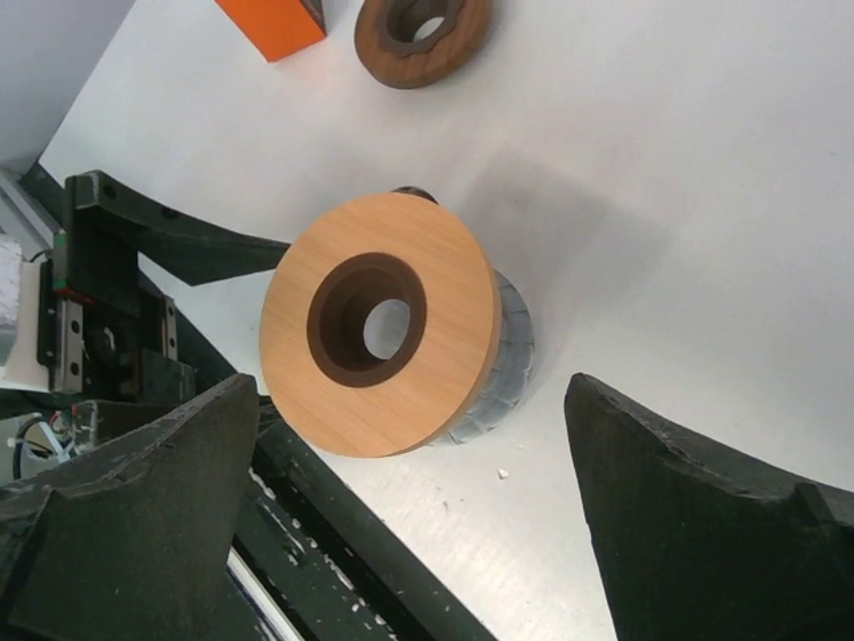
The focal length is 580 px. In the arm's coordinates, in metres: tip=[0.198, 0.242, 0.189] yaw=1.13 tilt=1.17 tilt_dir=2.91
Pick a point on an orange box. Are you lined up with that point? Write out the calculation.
Orange box: pixel (290, 34)
Where the gripper would land if it went straight down: (568, 419)
Gap right in the image ≈ -0.191 m
Gap up in the image ≈ 0.300 m
Image right, in the arm's axes = (cos(yaw), sin(yaw)) = (cos(1.13), sin(1.13)) = (0.427, 0.904)
Image up, in the arm's axes = (-sin(yaw), cos(yaw)) = (-0.904, 0.427)
Move = gap right × image right + gap up × image up = -0.191 × (0.427, 0.904) + 0.300 × (-0.904, 0.427) = (-0.353, -0.045) m
Goal = tip + move = (0.198, 0.242) + (-0.353, -0.045) = (-0.155, 0.197) m
Distance to move = √((-0.353)² + (-0.045)²) = 0.356 m
Lined up (within 0.02 m)? 0.356 ≥ 0.02, so no
